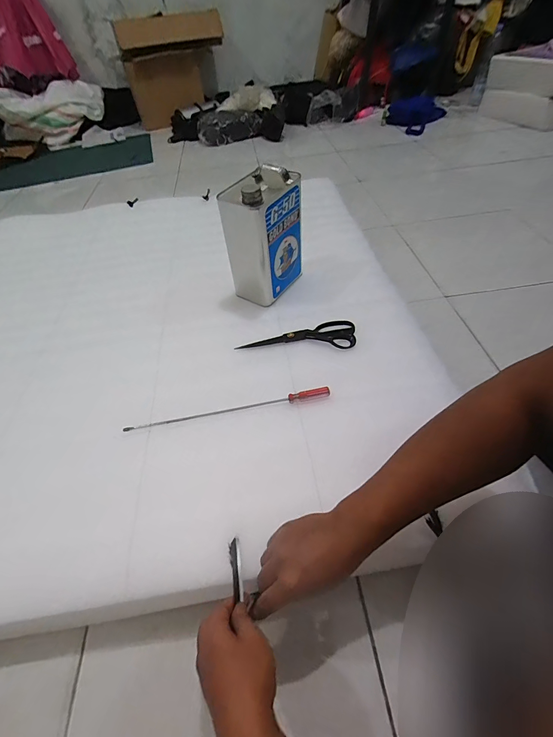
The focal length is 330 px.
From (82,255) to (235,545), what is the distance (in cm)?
89.6

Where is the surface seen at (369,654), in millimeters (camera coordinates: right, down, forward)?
(121, 374, 432)

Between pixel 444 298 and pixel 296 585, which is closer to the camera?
pixel 296 585

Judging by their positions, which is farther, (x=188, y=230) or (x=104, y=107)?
(x=104, y=107)

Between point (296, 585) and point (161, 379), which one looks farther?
point (161, 379)

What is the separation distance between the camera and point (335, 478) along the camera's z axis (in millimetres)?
482

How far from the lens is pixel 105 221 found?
1.05 metres

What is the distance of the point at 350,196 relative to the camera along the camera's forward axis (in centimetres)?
130.8

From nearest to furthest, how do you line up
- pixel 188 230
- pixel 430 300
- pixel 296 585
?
pixel 296 585 → pixel 430 300 → pixel 188 230

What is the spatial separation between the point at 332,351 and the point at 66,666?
62.6cm

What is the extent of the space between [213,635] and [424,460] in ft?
0.91

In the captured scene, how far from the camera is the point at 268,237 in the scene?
2.177ft

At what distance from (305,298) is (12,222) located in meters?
1.07

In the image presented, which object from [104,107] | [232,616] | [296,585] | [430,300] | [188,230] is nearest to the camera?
[296,585]

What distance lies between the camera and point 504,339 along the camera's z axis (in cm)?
76.4

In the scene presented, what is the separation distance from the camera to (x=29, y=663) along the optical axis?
1.488 ft

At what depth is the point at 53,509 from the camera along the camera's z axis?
49.5cm

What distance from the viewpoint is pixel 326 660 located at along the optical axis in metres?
0.43

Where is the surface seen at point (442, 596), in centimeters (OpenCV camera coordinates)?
(21.6, 29.6, 42.9)

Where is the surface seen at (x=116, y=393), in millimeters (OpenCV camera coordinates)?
(-297, 47, 613)

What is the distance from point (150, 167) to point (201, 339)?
1.34 meters

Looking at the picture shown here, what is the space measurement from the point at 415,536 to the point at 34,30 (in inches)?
112.07

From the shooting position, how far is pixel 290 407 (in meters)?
0.56
